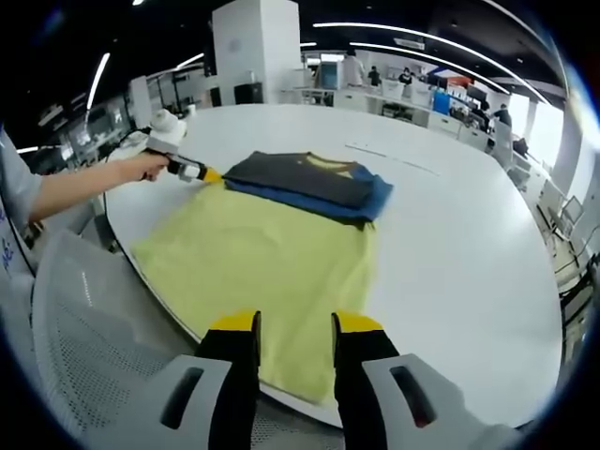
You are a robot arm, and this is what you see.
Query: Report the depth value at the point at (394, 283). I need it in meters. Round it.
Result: 0.22 meters
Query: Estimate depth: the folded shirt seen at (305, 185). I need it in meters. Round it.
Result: 0.37 meters
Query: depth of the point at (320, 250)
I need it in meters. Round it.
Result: 0.26 meters
